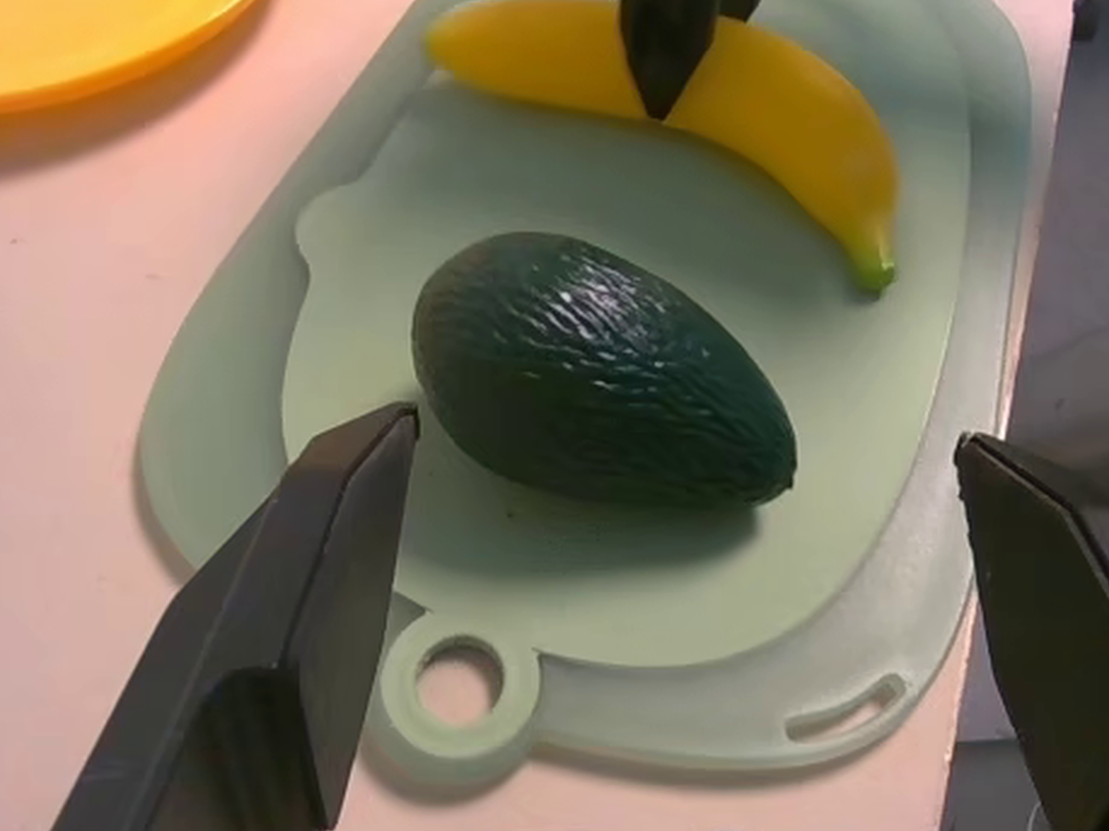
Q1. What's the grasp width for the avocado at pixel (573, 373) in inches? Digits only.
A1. 2.0

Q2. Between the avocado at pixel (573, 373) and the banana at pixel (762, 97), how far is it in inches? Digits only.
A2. 5.2

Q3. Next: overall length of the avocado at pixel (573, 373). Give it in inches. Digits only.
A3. 3.5

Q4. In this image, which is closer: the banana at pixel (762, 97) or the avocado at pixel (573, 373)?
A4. avocado

